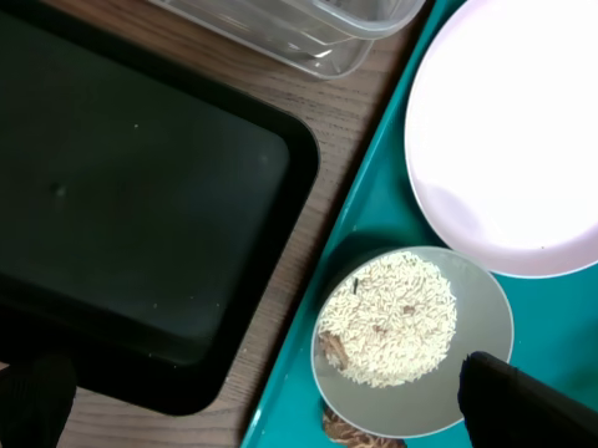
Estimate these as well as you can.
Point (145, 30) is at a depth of 23 cm.
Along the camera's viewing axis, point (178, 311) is 26 cm out.
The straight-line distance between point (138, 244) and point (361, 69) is 18 cm.
